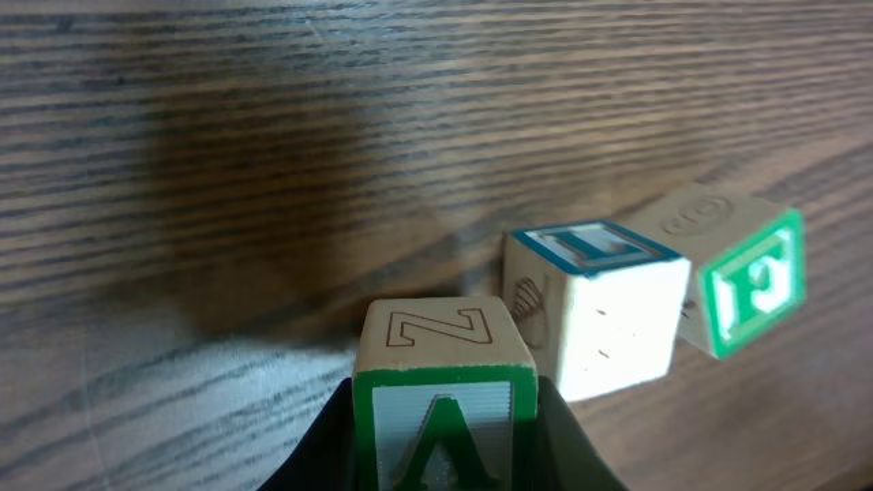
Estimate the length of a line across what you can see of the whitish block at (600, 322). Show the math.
Physical size ≈ 4.1 cm
Endpoints: (589, 221), (609, 393)
Size in pixels = √((609 − 589)² + (393 − 221)²) = 173 px
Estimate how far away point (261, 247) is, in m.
0.09
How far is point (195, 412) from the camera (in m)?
0.10
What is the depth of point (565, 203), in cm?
11.5
